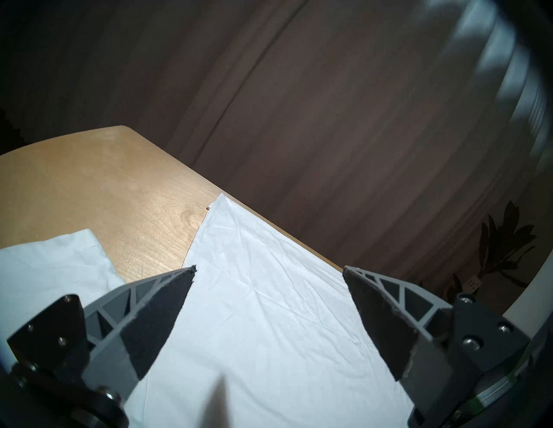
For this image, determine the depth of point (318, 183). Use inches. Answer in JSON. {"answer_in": 41.3}
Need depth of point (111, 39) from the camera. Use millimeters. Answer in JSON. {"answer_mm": 749}
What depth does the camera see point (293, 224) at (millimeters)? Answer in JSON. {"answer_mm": 1150}
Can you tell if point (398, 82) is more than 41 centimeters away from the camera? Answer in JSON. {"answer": true}
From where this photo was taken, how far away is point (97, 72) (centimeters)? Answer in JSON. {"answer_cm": 80.9}
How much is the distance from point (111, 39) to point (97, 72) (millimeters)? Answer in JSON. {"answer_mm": 177}
